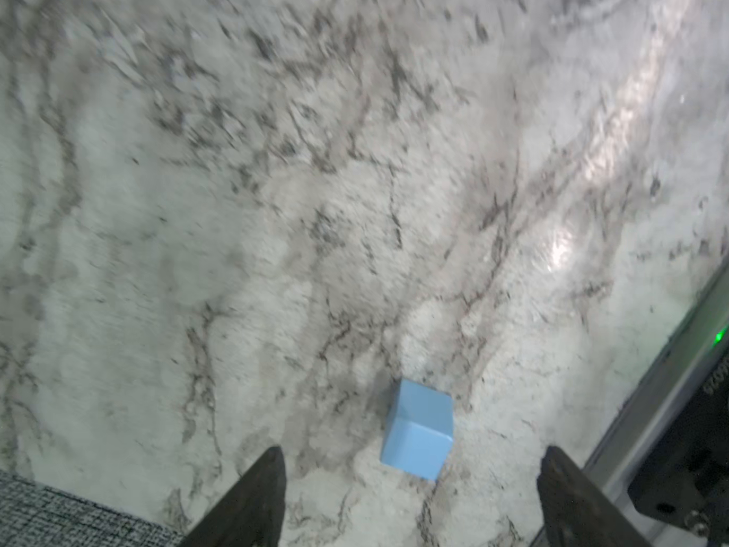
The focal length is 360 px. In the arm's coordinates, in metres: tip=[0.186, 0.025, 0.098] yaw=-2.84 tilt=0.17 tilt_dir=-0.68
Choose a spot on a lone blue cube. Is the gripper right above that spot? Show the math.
Lone blue cube: at (418, 436)
Where the gripper would land: (423, 304)
Gap right in the picture: about 0.000 m
Gap up in the picture: about -0.053 m
Picture right, in the arm's axes = (cos(yaw), sin(yaw)) = (cos(-2.84), sin(-2.84)) = (-0.955, -0.297)
Picture up, in the arm's axes = (-sin(yaw), cos(yaw)) = (0.297, -0.955)
Move = gap right * picture right + gap up * picture up = 0.000 * (-0.955, -0.297) + (-0.053) * (0.297, -0.955) = (-0.016, 0.051) m
New position = tip + move = (0.186, 0.025) + (-0.016, 0.051) = (0.170, 0.076) m
Length of the move = sqrt((-0.016)^2 + 0.051^2) = 0.053 m
Lined up (within 0.02 m)? 0.053 >= 0.02, so no
